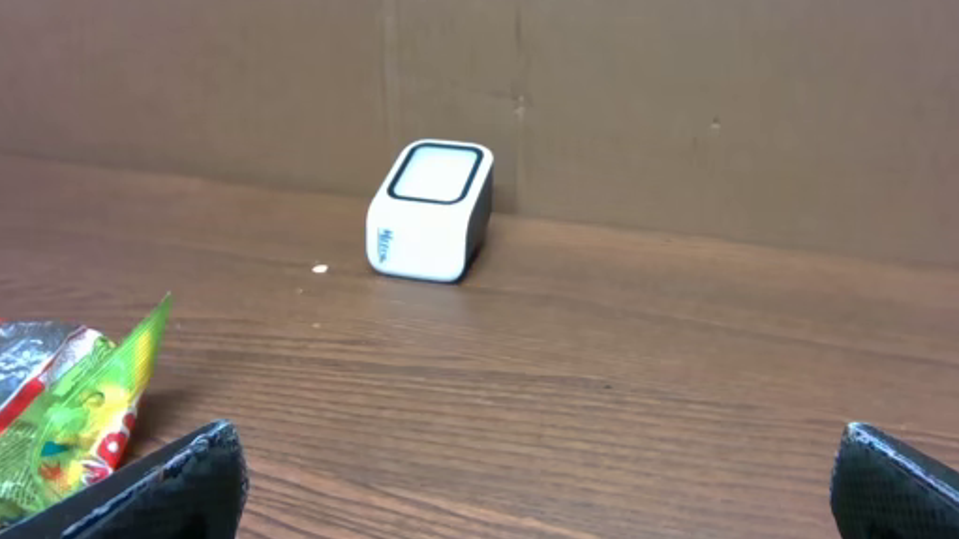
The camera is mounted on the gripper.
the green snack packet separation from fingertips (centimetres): 34
